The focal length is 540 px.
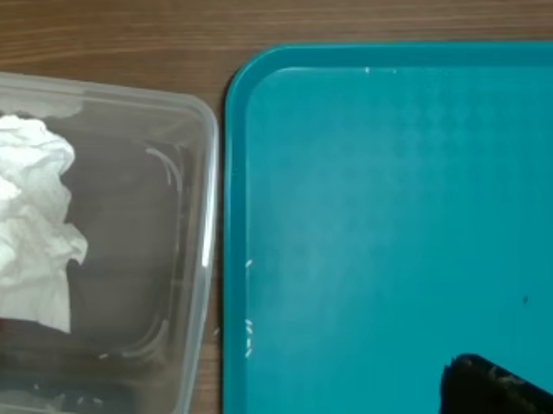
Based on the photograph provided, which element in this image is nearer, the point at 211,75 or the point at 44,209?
the point at 44,209

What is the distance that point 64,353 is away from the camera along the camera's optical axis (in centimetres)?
36.7

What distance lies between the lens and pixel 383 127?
1.327ft

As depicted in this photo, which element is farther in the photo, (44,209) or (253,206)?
(253,206)

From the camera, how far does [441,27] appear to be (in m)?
0.42

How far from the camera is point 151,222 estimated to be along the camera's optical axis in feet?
1.24

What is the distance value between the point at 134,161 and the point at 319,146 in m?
0.13

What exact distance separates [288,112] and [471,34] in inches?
5.82

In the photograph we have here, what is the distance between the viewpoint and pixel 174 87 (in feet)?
1.28

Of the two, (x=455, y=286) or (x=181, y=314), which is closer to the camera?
(x=181, y=314)

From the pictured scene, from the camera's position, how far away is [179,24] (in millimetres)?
393

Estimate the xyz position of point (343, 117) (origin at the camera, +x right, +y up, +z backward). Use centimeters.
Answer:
(4.6, 6.5, -40.1)

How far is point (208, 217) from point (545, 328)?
0.26 m

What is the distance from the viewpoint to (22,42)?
1.238 feet

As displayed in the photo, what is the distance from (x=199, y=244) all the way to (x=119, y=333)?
0.13 meters

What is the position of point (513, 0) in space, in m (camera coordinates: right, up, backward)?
(0.172, 0.153, -0.425)

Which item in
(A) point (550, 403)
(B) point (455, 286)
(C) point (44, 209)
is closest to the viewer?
(A) point (550, 403)

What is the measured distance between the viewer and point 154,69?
1.276ft

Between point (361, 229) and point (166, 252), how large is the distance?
0.14 metres

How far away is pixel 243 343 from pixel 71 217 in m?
0.15

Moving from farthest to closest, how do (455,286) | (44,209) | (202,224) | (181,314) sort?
(455,286), (181,314), (44,209), (202,224)

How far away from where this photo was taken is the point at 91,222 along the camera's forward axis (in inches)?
14.68

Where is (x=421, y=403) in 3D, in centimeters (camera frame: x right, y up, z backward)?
(9.7, -13.4, -39.7)
